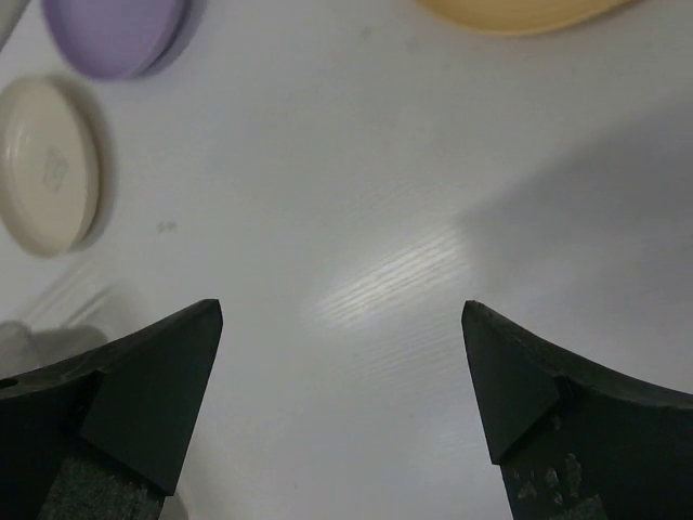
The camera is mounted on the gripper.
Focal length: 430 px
Work out how far the lilac plate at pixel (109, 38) is from the camera's viewpoint. The camera is separated from the lilac plate by 16.2 inches.
Which way to the lilac plate from the tool tip, left or right? Measured against the claw, the lilac plate lies left.
